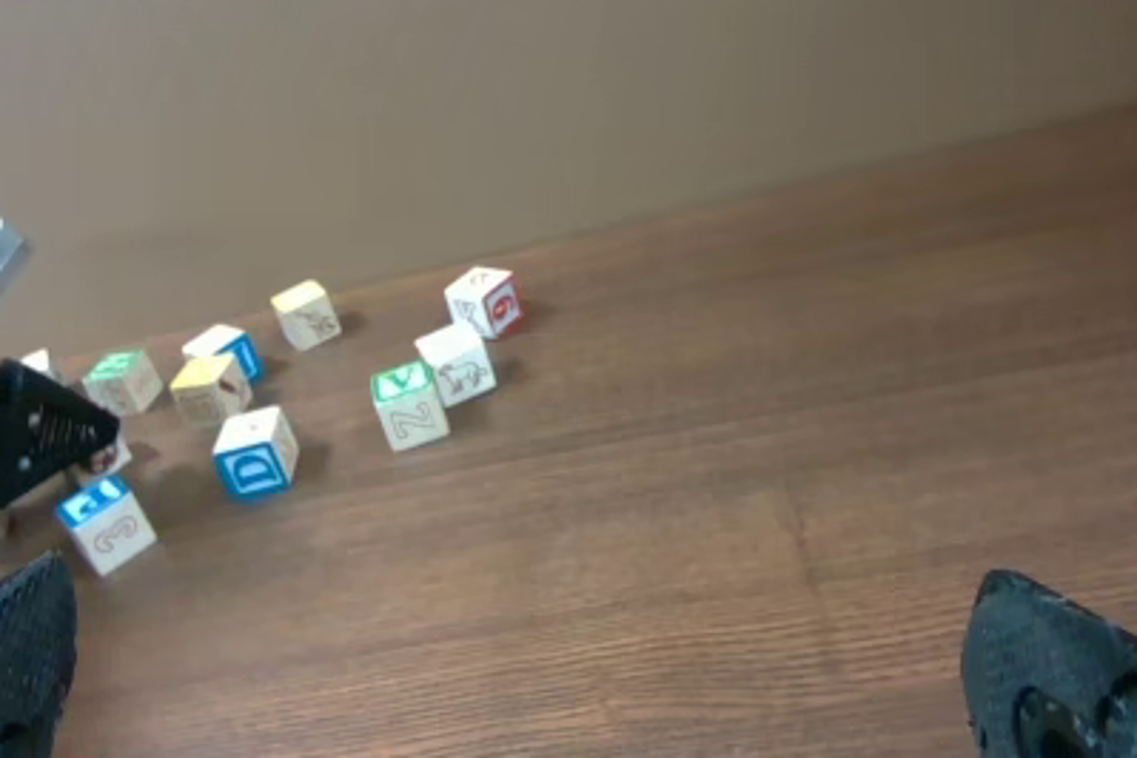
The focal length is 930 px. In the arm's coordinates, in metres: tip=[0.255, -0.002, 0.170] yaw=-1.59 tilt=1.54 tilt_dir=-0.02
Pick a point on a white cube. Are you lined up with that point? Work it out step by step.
White cube: pixel (104, 514)
Going straight down, the gripper lands: below the image
Gap right in the image ~ -0.238 m
Gap up in the image ~ 0.260 m
Image right, in the arm's axes = (cos(yaw), sin(yaw)) = (cos(-1.59), sin(-1.59)) = (-0.019, -1.000)
Image up, in the arm's axes = (-sin(yaw), cos(yaw)) = (1.000, -0.019)
Move = gap right * image right + gap up * image up = -0.238 * (-0.019, -1.000) + 0.260 * (1.000, -0.019) = (0.265, 0.233) m
Target = tip + move = (0.255, -0.002) + (0.265, 0.233) = (0.520, 0.231) m
Length of the move = sqrt(0.265**2 + 0.233**2) = 0.353 m
Lined up (within 0.02 m)? 0.353 >= 0.02, so no
